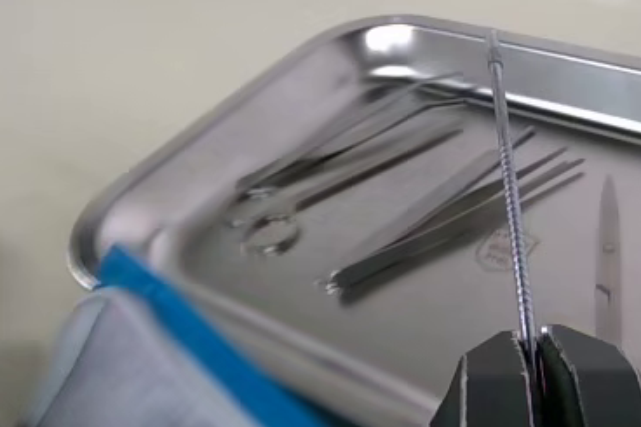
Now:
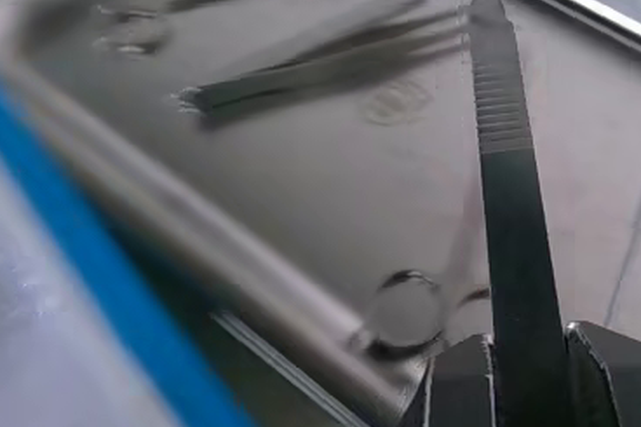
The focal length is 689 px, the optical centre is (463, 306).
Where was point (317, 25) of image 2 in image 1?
[422, 197]
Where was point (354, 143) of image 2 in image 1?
[481, 290]
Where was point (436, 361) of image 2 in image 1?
on the gripper
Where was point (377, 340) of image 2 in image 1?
out of view
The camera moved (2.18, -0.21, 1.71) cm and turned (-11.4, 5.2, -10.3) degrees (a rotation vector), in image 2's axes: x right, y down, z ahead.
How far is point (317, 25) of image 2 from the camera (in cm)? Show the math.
Same point in image 1: (422, 197)
Lens distortion: small
Corrected for the turn = (422, 197) rotated by (11.4, -5.2, 10.3) degrees = (389, 37)
Parallax in x = 389 - 317 = 72 px
Pixels from centre = 389 - 463 = -74 px
Depth = (focal length * move right - pixels from centre * move ahead) / parallax = (689 * 2.18 - (-74) * 1.71) / 72 = (1502.02 - (-126.54)) / 72 = 1628.56 / 72 = 22.6 cm
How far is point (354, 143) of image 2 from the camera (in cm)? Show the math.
Same point in image 1: (481, 290)
Lens distortion: small
Corrected for the turn = (481, 290) rotated by (11.4, -5.2, 10.3) degrees = (433, 149)
Parallax in x = 433 - 354 = 79 px
Pixels from centre = 433 - 463 = -30 px
Depth = (focal length * move right - pixels from centre * move ahead) / parallax = (689 * 2.18 - (-30) * 1.71) / 79 = (1502.02 - (-51.3)) / 79 = 1553.32 / 79 = 19.7 cm
